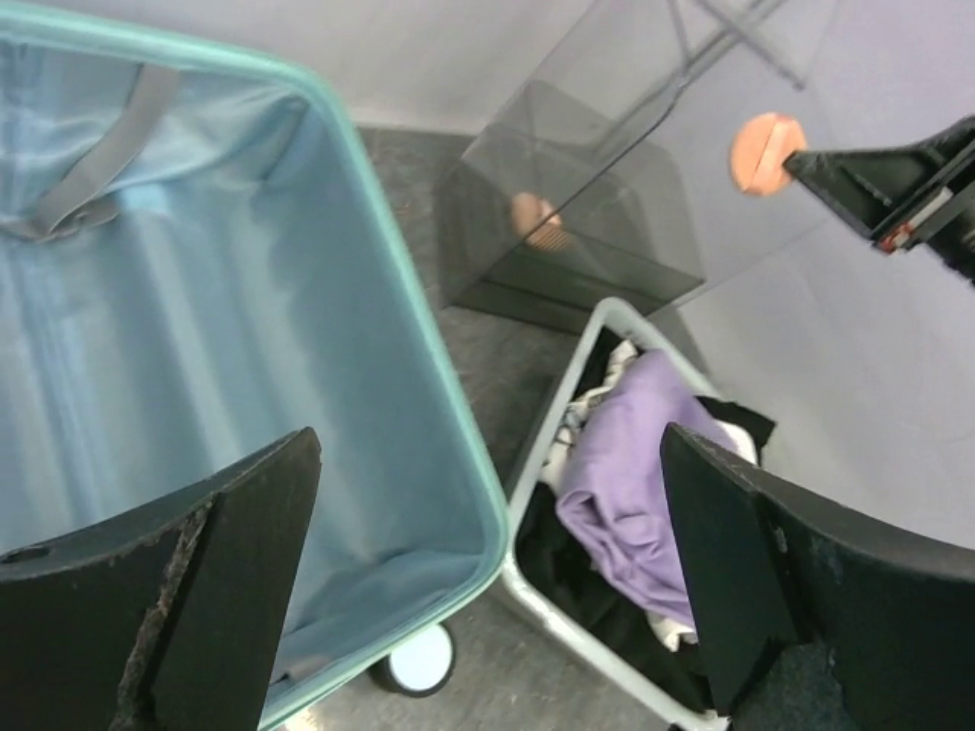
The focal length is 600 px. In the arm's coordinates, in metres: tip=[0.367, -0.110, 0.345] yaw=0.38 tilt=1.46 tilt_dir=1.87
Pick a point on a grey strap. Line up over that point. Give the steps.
Grey strap: pixel (72, 206)
Spot straight below the gripper: (209, 621)
Offset right in the image ~ -0.155 m
Offset up in the image ~ 0.246 m
Image right, in the arm's axes = (cos(yaw), sin(yaw)) = (cos(0.38), sin(0.38)) = (0.929, 0.371)
Image up, in the arm's axes = (-sin(yaw), cos(yaw)) = (-0.371, 0.929)
Move = offset right * image right + offset up * image up = -0.155 * (0.929, 0.371) + 0.246 * (-0.371, 0.929) = (-0.235, 0.171) m
Target = tip + move = (0.367, -0.110) + (-0.235, 0.171) = (0.132, 0.061) m
Distance to move = sqrt((-0.235)**2 + 0.171**2) = 0.291 m
Already lined up (within 0.02 m)? 0.291 >= 0.02, so no
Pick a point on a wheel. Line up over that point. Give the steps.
Wheel: pixel (418, 669)
Spot straight below the gripper: (209, 621)
Offset right in the image ~ 0.135 m
Offset up in the image ~ -0.023 m
Image right, in the arm's axes = (cos(yaw), sin(yaw)) = (cos(0.38), sin(0.38)) = (0.929, 0.371)
Image up, in the arm's axes = (-sin(yaw), cos(yaw)) = (-0.371, 0.929)
Move = offset right * image right + offset up * image up = 0.135 * (0.929, 0.371) + (-0.023) * (-0.371, 0.929) = (0.134, 0.029) m
Target = tip + move = (0.367, -0.110) + (0.134, 0.029) = (0.501, -0.081) m
Distance to move = sqrt(0.134**2 + 0.029**2) = 0.137 m
Already lined up (within 0.02 m)? 0.137 >= 0.02, so no
